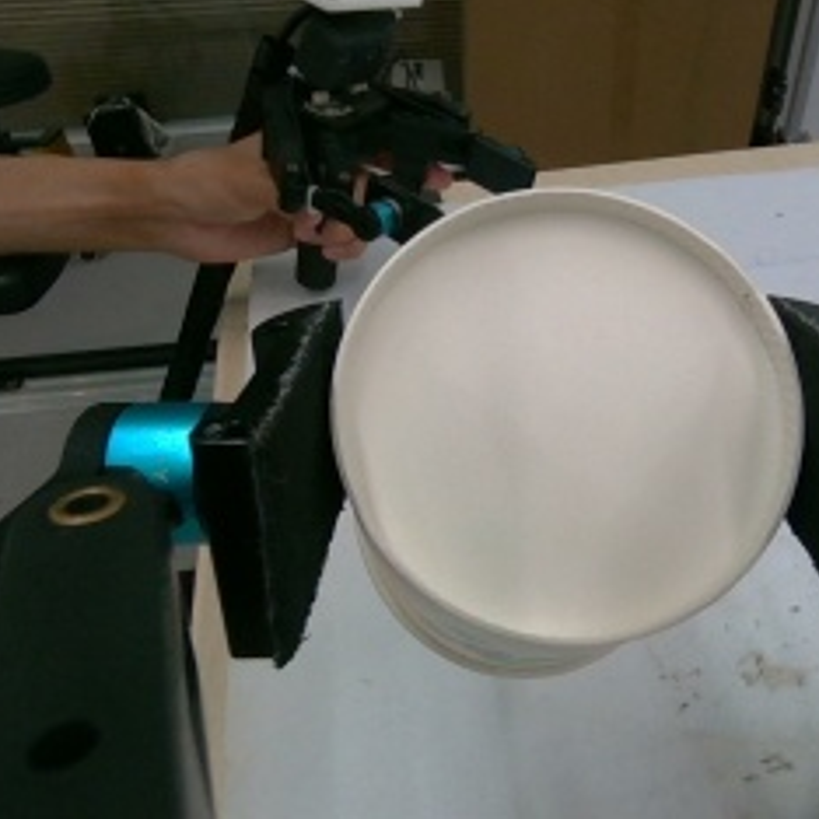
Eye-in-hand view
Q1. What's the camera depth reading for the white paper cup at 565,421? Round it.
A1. That's 9 centimeters.

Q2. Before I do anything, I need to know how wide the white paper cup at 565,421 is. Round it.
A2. Around 6 centimeters across.

